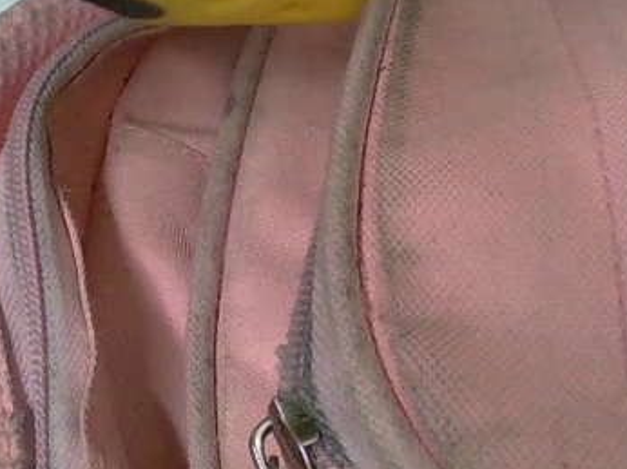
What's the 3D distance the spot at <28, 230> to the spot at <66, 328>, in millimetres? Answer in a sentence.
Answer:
From the spot at <28, 230> to the spot at <66, 328> it is 21mm.
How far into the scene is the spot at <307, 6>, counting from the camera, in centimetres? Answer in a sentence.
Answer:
The camera is separated from the spot at <307, 6> by 11.8cm.
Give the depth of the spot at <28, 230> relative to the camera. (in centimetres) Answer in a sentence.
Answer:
The spot at <28, 230> is at a depth of 12.1cm.
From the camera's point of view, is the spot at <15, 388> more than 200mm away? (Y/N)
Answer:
N.
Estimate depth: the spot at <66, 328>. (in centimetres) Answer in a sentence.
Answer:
The spot at <66, 328> sits 11.0cm from the camera.
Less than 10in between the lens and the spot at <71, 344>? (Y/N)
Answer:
Y.
